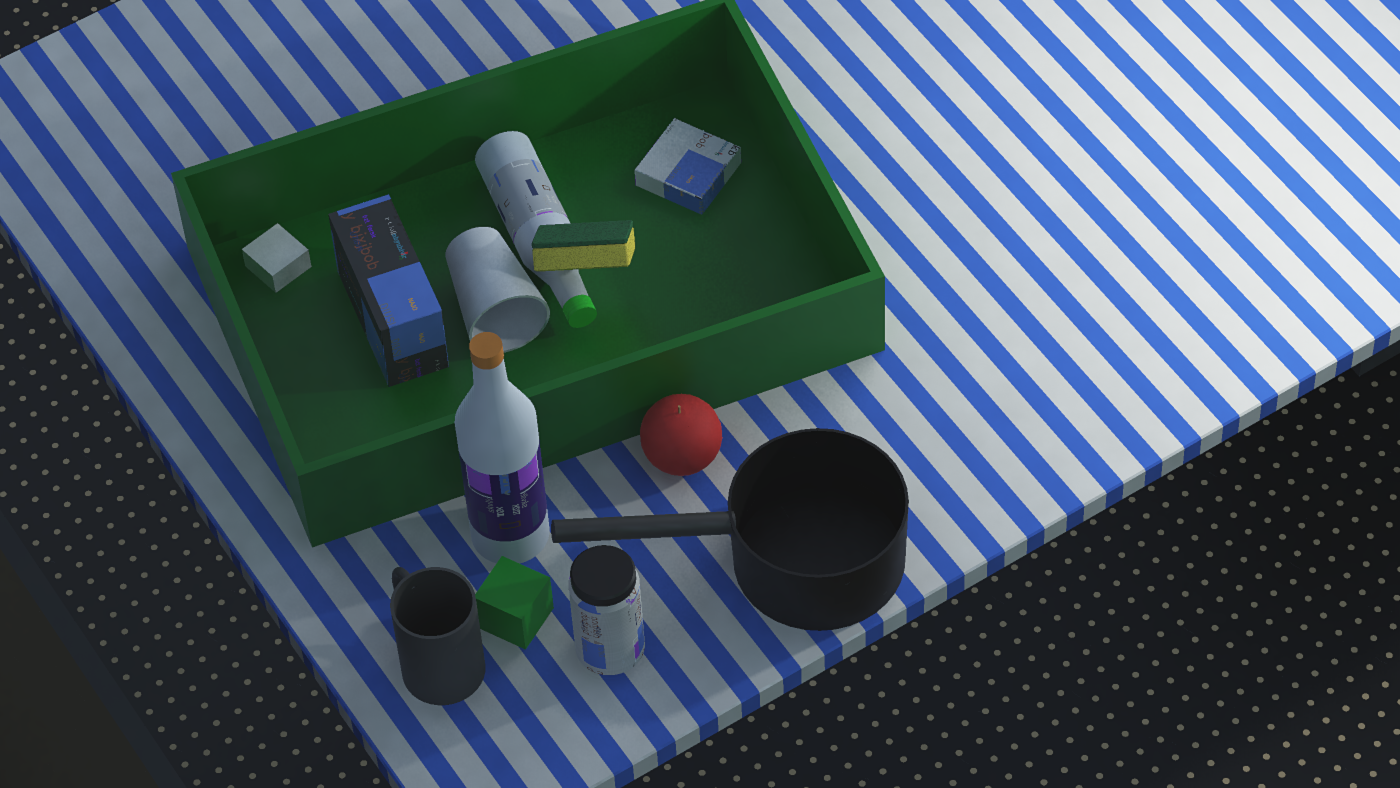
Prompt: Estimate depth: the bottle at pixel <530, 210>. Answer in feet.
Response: I'd say 13.4 ft.

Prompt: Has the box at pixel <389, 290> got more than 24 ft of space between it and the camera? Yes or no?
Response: No

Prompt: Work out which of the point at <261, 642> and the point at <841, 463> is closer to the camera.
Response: The point at <841, 463>, it seems.

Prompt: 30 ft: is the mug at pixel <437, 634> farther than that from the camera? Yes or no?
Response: No

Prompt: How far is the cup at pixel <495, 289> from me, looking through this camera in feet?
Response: Roughly 13.1 ft from the viewpoint.

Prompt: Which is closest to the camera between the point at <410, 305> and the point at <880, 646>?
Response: The point at <410, 305>.

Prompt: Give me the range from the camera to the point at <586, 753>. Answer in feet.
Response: 12.4 ft, roughly.

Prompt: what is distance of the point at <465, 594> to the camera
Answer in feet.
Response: 12.4 ft, roughly.

